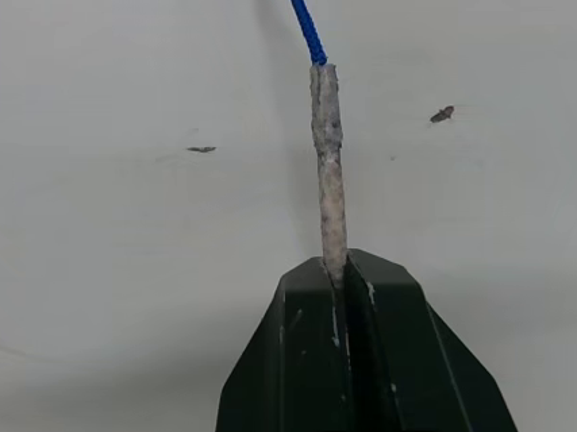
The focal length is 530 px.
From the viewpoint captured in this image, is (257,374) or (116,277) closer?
(257,374)

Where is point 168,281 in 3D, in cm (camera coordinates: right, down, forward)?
(-2.6, 1.4, 11.2)

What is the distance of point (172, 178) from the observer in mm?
119

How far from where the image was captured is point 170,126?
12.2 centimetres

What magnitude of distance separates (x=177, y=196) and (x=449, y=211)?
6.3 centimetres

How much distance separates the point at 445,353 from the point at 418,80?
85 mm

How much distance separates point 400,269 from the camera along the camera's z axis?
0.275ft

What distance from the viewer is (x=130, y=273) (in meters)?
0.112

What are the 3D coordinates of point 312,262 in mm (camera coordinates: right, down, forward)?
(4, 8, 93)

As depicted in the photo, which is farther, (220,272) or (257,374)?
(220,272)

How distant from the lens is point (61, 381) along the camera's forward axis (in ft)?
0.344

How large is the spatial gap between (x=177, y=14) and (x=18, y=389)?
90mm

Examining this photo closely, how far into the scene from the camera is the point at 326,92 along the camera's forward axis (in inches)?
3.96

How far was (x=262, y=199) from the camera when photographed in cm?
12.0

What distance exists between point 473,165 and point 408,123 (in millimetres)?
19

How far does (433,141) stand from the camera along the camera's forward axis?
0.426 ft

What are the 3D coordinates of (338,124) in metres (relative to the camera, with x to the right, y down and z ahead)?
(0.009, -0.017, 0.101)

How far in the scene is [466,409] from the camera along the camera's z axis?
6.2 centimetres

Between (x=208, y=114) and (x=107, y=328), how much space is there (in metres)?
0.053

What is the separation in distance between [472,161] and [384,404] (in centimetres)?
8.4

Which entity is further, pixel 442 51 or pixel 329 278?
pixel 442 51
